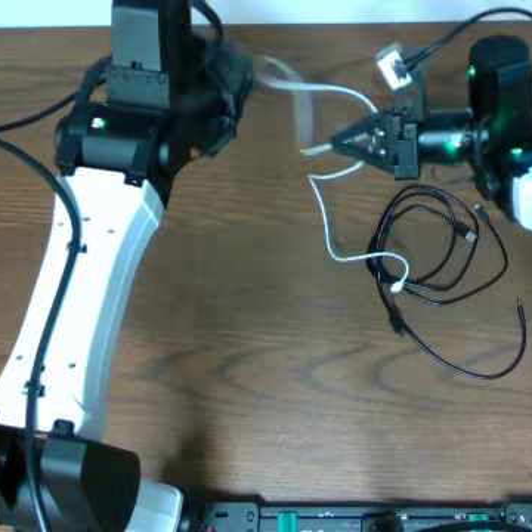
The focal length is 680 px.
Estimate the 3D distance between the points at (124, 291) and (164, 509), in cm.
28.2
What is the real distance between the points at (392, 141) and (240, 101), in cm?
17.3
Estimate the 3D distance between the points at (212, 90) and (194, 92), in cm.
2.6
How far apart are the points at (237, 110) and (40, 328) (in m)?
0.299
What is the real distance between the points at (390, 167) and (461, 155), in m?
0.077
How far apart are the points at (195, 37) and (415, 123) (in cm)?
23.1
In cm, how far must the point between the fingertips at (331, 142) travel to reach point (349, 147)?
2.1
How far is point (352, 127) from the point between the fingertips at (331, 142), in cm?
3.1
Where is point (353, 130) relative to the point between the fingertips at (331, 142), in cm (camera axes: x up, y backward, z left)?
1.0, 1.9, -2.4
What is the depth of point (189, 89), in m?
0.576
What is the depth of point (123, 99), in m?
0.522
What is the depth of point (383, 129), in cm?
72.5
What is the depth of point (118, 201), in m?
0.459
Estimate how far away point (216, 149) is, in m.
0.659
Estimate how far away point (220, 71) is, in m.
0.622
